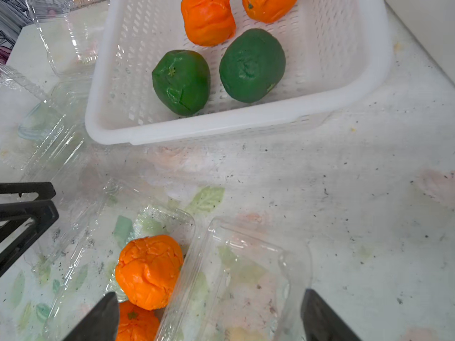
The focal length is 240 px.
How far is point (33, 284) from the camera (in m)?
0.333
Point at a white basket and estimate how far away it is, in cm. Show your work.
Position in the image: (332, 35)
Opposite edges: (101, 42), (390, 42)
Span in pixels = 390 - 101 = 289 px
Real span ≈ 27.5 cm
Depth = focal length * real span / span in pixels = 240 * 27.5 / 289 = 22.8 cm
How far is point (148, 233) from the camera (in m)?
0.294
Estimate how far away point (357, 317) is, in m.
0.199
